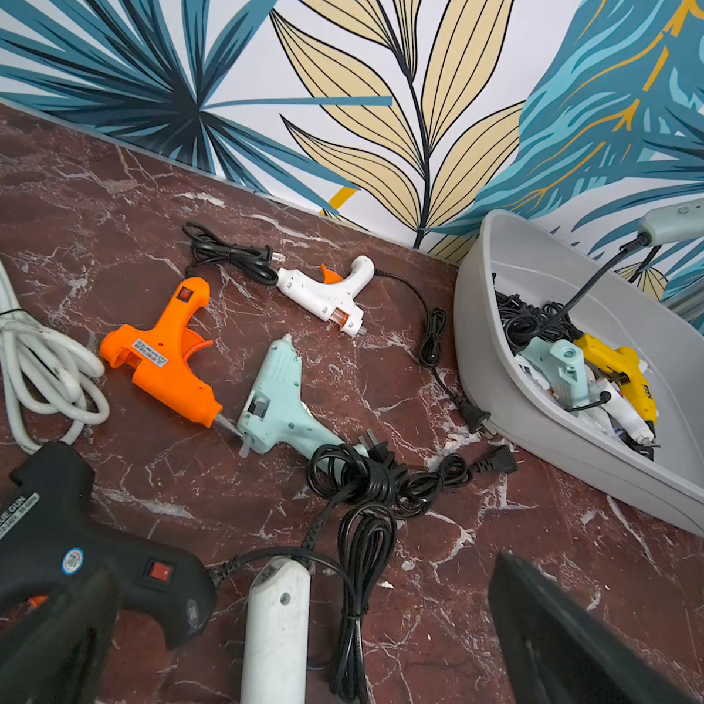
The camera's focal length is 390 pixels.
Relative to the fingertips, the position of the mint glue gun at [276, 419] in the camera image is higher.
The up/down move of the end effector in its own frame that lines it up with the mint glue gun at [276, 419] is 10.4 cm down.
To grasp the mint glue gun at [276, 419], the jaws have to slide left.
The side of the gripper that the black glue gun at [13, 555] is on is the left.
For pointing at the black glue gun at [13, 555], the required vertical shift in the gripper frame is down.
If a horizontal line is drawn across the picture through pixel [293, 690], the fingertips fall above it.
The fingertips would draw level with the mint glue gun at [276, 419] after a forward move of 20.1 cm.
